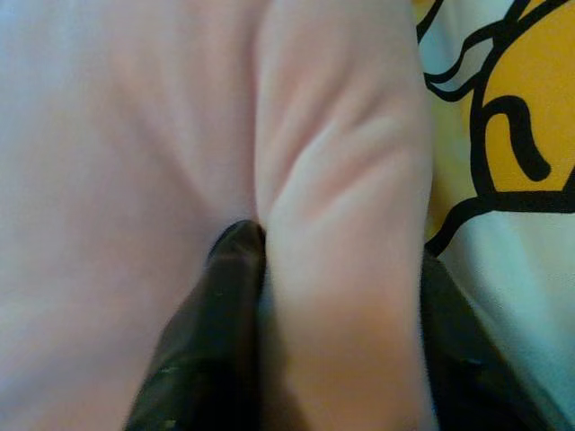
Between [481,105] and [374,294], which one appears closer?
[374,294]

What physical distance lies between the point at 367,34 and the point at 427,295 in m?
0.062

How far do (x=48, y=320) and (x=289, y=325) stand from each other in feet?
0.207

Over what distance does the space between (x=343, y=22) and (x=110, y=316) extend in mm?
91

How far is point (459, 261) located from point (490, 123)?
0.159ft

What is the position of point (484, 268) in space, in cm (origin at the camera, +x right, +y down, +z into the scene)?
(5.7, 1.7, 10.4)

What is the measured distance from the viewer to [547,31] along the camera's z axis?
0.374 feet

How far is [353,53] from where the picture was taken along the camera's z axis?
0.083 meters

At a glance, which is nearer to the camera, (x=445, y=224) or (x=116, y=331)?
(x=116, y=331)

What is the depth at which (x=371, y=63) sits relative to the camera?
85mm

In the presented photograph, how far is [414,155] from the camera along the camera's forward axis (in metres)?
0.085

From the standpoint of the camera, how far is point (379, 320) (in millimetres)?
64

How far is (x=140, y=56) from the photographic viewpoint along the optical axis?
0.096 m

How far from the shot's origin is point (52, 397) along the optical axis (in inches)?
3.31

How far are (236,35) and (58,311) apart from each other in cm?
8.2

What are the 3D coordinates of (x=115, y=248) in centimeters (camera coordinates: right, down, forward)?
(-4.5, 1.0, 9.5)

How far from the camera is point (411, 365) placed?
2.45 inches

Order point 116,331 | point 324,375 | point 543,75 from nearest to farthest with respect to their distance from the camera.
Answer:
point 324,375
point 116,331
point 543,75

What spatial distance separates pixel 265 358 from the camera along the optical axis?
0.067 meters

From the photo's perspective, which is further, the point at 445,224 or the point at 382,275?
the point at 445,224

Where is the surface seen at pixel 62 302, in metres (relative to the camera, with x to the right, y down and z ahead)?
(-0.057, 0.023, 0.090)

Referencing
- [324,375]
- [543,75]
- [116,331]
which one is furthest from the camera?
[543,75]

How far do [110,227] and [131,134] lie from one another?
0.026 m
